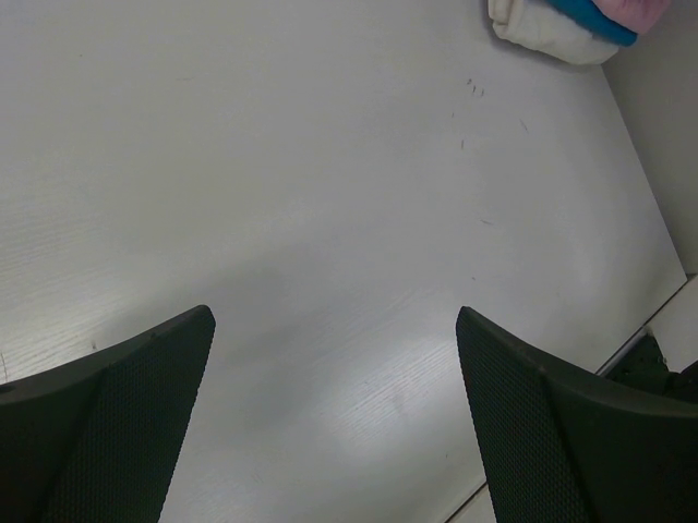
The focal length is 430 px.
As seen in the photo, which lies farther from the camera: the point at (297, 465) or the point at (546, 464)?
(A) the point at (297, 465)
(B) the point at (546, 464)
(A)
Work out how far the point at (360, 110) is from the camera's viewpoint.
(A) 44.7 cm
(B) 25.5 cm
(A)
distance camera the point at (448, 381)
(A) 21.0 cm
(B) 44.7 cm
(B)
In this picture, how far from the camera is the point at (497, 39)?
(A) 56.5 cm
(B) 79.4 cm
(A)
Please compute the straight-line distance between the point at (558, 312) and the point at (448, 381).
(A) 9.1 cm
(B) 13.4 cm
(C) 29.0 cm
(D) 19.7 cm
(D)
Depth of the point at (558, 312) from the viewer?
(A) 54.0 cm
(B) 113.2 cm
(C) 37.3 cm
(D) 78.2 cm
(A)
